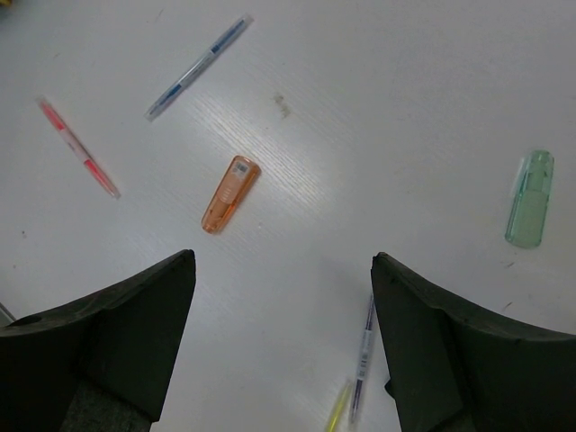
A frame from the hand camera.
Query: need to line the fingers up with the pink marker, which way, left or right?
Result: Left.
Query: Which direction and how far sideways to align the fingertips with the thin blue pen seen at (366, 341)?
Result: 7.3 centimetres right.
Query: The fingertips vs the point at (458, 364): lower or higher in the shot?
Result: Higher.
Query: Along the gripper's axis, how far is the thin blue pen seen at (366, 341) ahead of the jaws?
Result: ~4.3 centimetres.
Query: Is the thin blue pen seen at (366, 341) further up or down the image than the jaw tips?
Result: Down.
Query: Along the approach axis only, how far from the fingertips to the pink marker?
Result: ~23.5 centimetres.
